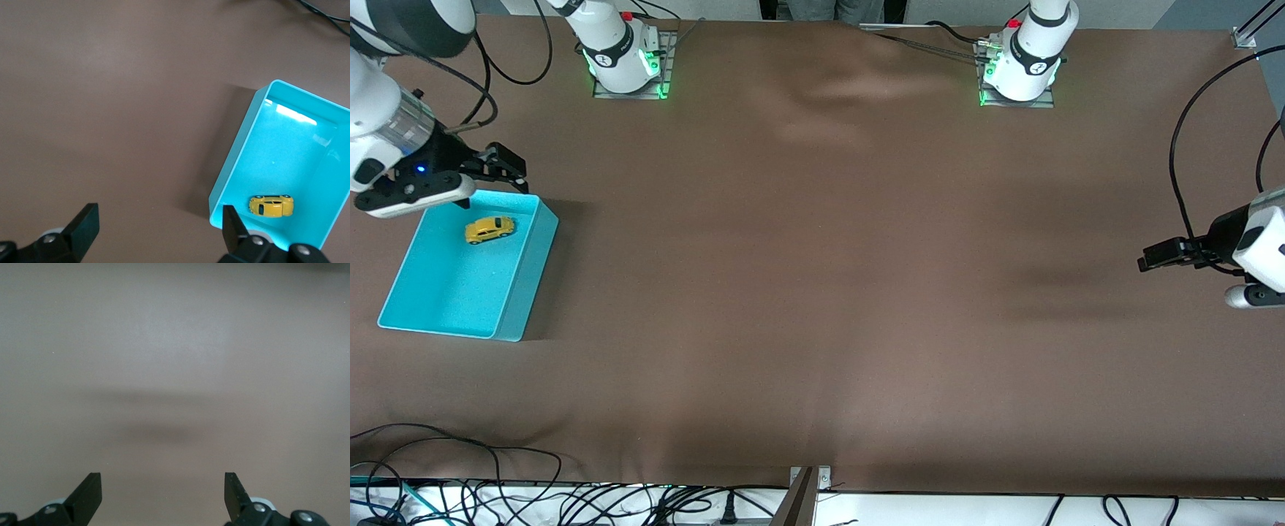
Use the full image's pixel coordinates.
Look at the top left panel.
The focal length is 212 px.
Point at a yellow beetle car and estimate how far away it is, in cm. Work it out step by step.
Position in the image: (271, 206)
Endpoints: (249, 206), (293, 206)
Span in the image = 293 - 249 = 44 px
Real span ≈ 10.4 cm
Depth = focal length * real span / span in the image = 212 * 10.4 / 44 = 50.1 cm
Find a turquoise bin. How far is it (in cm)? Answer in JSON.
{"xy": [235, 159], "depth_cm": 43.7}
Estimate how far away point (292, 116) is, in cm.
50.8
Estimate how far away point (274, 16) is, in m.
0.481
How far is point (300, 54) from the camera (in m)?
0.489
